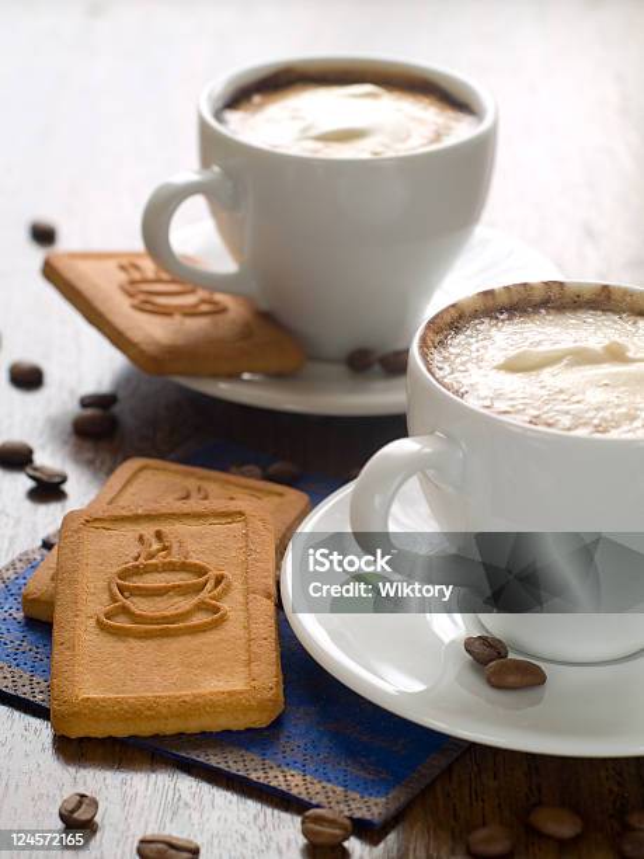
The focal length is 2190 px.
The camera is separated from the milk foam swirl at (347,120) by 66 cm.
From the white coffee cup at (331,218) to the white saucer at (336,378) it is 5 cm.
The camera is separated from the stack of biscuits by 53 cm.
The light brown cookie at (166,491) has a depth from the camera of 58 cm.
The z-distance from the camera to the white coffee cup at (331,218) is 63 cm.
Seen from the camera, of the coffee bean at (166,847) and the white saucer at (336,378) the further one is the white saucer.
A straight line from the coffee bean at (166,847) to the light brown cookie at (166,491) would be 13 cm long.
